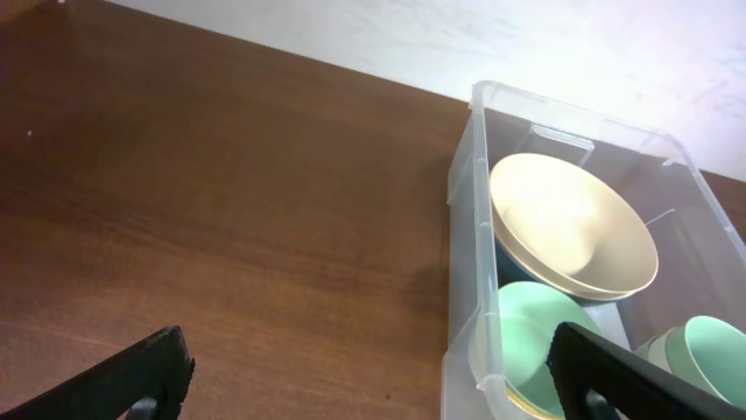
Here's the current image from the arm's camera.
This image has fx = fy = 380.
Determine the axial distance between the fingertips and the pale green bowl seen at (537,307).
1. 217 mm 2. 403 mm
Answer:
1. 217 mm
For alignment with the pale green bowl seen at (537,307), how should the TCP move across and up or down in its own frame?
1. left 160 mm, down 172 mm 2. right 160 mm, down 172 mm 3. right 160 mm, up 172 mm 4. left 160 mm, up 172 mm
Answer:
2. right 160 mm, down 172 mm
